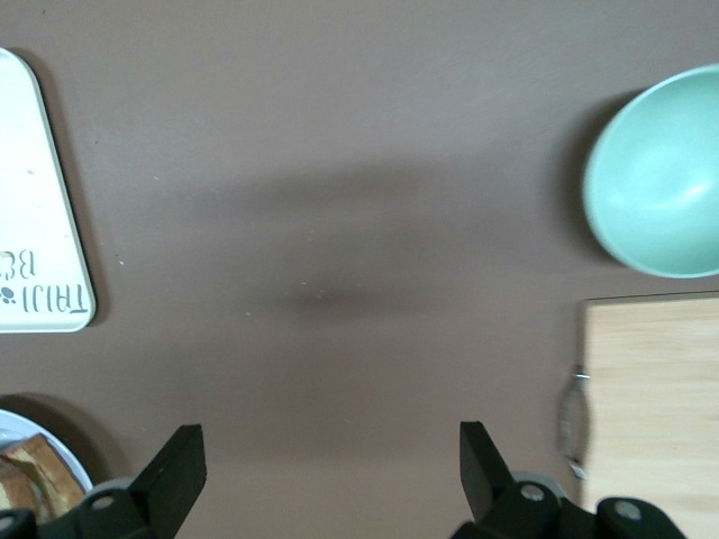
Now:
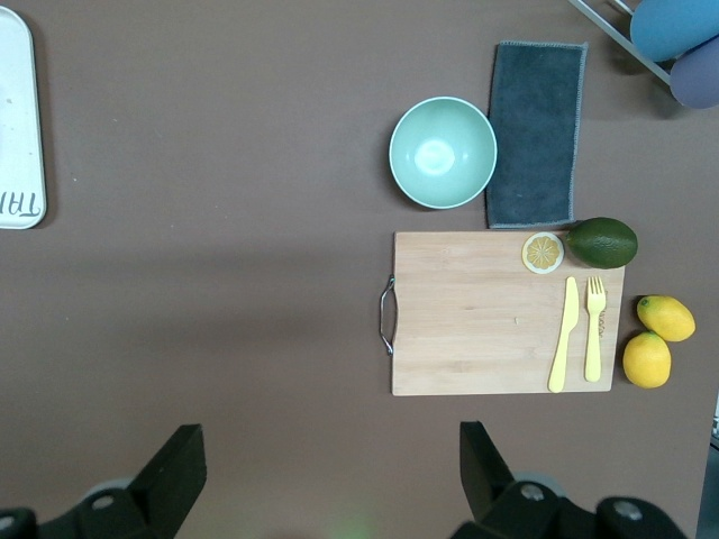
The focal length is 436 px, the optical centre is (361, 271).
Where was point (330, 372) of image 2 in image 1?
hidden
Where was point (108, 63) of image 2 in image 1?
[134, 98]
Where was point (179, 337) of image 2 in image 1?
[275, 451]
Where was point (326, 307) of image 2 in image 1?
[475, 414]
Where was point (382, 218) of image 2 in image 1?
[562, 280]
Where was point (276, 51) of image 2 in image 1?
[370, 32]
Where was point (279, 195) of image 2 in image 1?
[393, 261]
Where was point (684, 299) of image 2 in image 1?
out of view
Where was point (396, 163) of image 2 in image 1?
[593, 200]
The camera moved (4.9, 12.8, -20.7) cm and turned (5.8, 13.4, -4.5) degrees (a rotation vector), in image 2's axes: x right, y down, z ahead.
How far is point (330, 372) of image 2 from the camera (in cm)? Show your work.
Same point in image 1: hidden, so can't triangulate
Depth by eye: about 62.4 cm
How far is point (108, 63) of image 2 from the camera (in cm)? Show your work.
Same point in image 1: (134, 98)
Lens distortion: small
With the camera's turn undone = (134, 98) rotated by (-5.8, -13.4, 4.5) degrees = (12, 100)
Shift in x = 12 - 108 = -96 px
Pixels from centre = 12 - 361 = -349 px
Depth = (focal length * move right - pixels from centre * move ahead) / shift = (436 * 4.9 - (-349) * (-20.7)) / (-96) = (2136.4 - 7224.3) / (-96) = -5087.9 / (-96) = 53.0 cm
